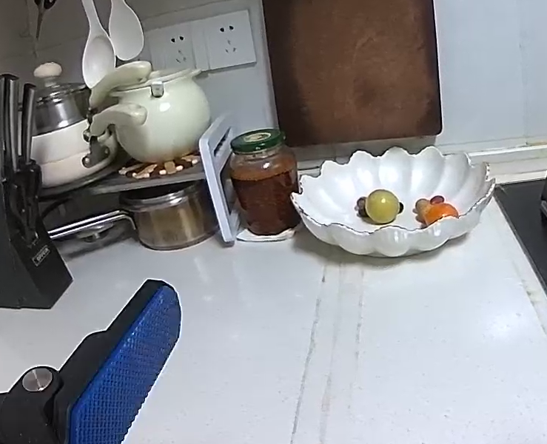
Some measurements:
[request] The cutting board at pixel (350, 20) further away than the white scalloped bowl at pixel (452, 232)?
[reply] Yes
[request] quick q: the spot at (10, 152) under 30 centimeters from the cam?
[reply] No
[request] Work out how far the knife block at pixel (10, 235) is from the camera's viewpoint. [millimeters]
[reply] 561 millimeters.
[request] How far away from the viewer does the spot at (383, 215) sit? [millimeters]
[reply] It's roughly 628 millimeters from the lens.
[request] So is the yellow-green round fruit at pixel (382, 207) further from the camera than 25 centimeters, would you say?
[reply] Yes
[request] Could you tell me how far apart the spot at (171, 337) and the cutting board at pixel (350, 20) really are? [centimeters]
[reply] Roughly 64.1 centimeters in a straight line.
